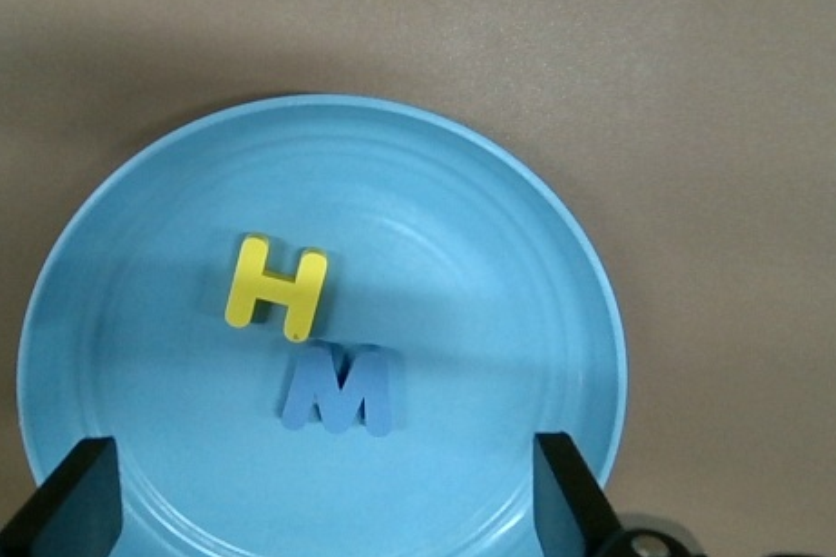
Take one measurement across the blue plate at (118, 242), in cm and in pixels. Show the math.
Real size ≈ 19.3 cm
Opposite edges: (19, 358), (624, 358)
Size in the image = 624 - 19 = 605 px
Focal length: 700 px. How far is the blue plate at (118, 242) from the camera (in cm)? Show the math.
Depth = focal length · real size / size in the image = 700 · 19.3 / 605 = 22.3 cm
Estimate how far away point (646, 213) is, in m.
0.248
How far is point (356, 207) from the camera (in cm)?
23.7
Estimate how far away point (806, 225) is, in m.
0.252
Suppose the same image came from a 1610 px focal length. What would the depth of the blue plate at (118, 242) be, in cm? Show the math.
Depth = focal length · real size / size in the image = 1610 · 19.3 / 605 = 51.4 cm
